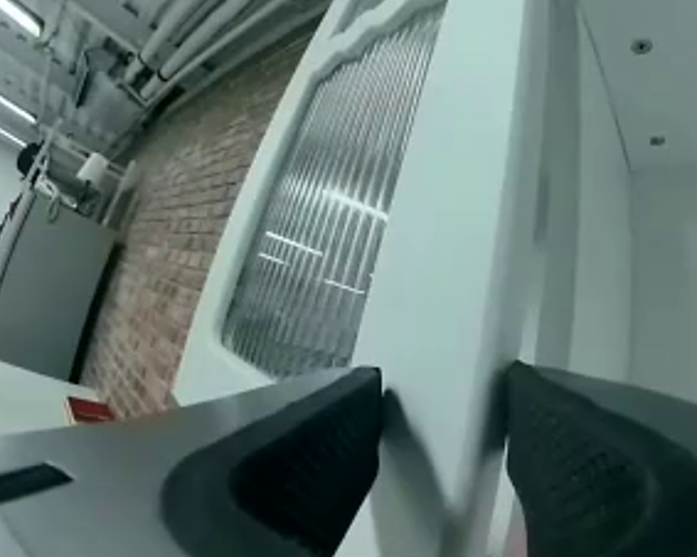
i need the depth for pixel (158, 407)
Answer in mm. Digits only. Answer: 1128
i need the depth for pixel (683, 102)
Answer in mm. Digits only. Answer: 192
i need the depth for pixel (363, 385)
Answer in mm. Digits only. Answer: 103
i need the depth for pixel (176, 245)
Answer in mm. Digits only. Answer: 1421
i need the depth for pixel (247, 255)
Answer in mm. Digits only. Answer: 300
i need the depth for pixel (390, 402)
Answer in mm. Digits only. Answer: 116
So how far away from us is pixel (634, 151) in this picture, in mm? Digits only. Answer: 272
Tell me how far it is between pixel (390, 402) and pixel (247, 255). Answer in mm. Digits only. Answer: 213
